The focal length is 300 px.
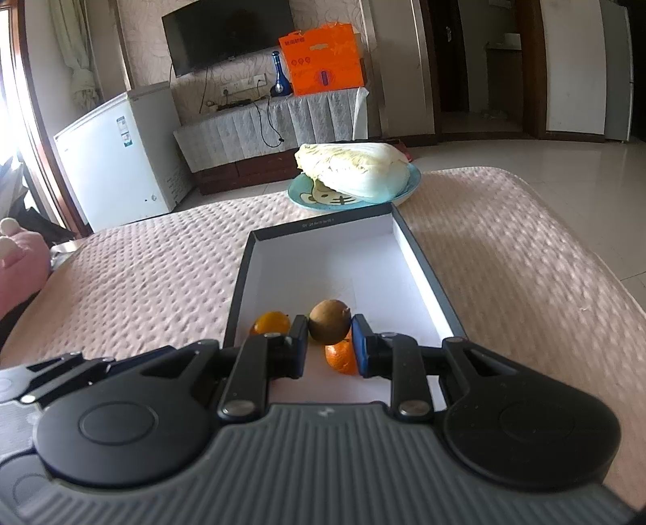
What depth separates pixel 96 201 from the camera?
1.677 meters

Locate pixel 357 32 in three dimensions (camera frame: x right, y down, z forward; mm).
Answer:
(185, -1361, 1537)

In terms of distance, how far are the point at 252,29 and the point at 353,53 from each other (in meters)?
0.787

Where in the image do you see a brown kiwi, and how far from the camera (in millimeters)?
[329,321], 142 millimeters

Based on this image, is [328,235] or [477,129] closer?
[328,235]

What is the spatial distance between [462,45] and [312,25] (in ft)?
6.255

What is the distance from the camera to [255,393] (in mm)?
61

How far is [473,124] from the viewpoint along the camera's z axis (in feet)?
7.521

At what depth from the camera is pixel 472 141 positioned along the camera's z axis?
2.050m

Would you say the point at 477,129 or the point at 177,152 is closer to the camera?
the point at 177,152

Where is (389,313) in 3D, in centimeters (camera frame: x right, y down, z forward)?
(5.6, 6.0, 26.6)

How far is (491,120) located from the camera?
7.845ft

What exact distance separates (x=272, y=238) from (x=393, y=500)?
33.6 cm

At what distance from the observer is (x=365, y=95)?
147.9 centimetres

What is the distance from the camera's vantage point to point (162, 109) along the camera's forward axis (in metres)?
1.655

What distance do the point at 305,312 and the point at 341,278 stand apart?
0.184 feet

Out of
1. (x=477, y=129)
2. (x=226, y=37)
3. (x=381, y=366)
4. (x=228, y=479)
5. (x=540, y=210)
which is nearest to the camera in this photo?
(x=228, y=479)

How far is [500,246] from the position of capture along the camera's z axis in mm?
308
